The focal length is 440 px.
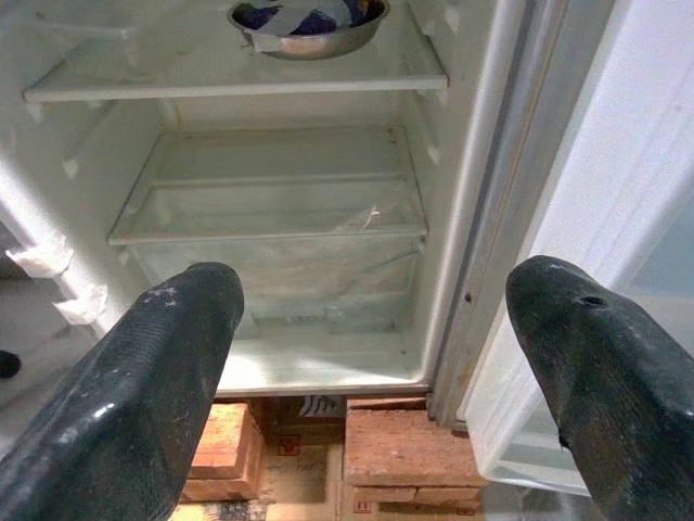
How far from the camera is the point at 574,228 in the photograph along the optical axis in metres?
0.267

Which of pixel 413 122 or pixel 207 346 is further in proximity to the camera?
pixel 413 122

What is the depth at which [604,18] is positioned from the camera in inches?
8.64

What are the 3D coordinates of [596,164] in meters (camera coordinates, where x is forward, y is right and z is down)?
(0.239, 0.137, -0.053)

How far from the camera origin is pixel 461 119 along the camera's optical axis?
0.370 m

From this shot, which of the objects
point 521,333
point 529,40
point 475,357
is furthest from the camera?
point 475,357

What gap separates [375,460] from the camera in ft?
2.031

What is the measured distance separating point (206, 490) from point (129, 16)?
26.09 inches

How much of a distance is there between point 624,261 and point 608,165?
2.02 inches

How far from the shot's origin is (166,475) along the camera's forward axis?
0.220 ft

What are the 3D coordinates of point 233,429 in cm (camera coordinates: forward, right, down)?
(64.7, -17.0, 25.0)

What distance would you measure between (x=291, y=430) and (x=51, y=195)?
1.942 feet

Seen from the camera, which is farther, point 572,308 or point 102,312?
point 102,312

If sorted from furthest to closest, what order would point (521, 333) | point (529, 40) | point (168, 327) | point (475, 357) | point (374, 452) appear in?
point (374, 452)
point (475, 357)
point (529, 40)
point (521, 333)
point (168, 327)

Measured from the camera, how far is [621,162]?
0.219 m

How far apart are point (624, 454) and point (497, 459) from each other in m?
0.459

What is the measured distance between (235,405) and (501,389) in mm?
419

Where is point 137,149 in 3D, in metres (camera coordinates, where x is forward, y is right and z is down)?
(0.598, -0.289, -0.152)

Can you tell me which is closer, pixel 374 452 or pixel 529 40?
pixel 529 40

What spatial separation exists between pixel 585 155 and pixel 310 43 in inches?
10.73

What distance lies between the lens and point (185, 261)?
55.7 centimetres

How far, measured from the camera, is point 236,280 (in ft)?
0.333

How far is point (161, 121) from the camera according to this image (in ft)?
2.202
